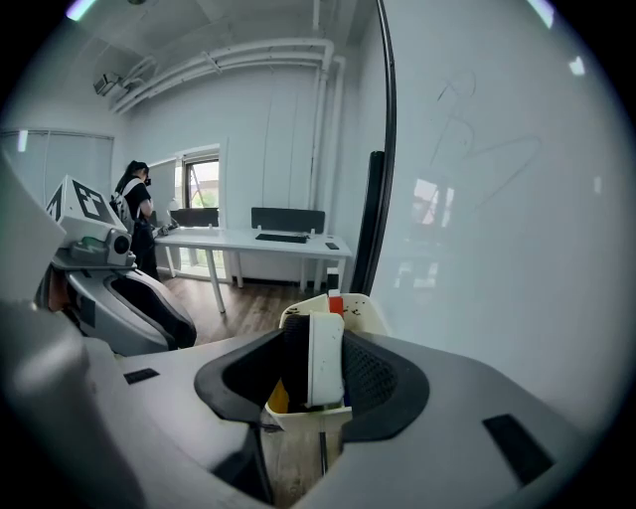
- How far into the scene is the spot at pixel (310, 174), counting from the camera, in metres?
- about 1.523 metres
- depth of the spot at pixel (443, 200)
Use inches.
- about 2.7 inches
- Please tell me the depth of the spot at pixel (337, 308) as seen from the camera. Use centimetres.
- about 13.7 centimetres
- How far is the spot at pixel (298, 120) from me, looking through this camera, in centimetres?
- about 130.9 centimetres
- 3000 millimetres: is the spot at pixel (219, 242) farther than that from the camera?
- nope
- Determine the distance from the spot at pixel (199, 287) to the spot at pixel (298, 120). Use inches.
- about 94.3 inches
